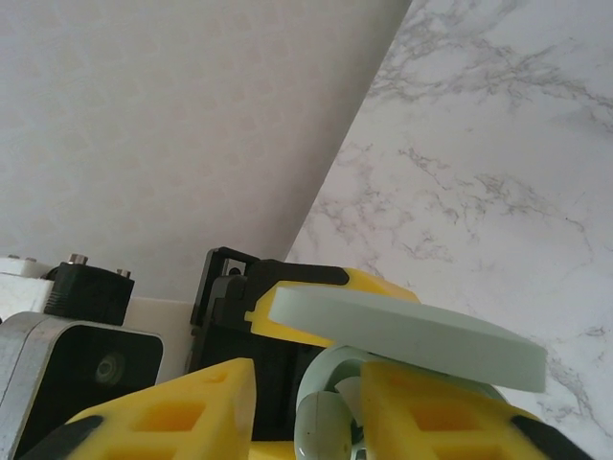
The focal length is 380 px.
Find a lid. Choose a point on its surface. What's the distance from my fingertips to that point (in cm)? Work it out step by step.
Where the fingertips would meet: at (308, 376), depth: about 9.3 cm
Lid: at (424, 335), depth: about 6.3 cm
Forward = object depth - fingertip depth = 6.3 - 9.3 = -3.0 cm
Right of the fingertips: about 1.9 cm
Down from the fingertips: about -1.8 cm
Distance = sqrt(forward^2 + right^2 + down^2) = sqrt((-3.0)^2 + 1.9^2 + (-1.8)^2) = 4.0 cm
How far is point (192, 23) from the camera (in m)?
0.548
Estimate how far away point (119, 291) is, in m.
0.122
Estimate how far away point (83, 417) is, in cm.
6.3
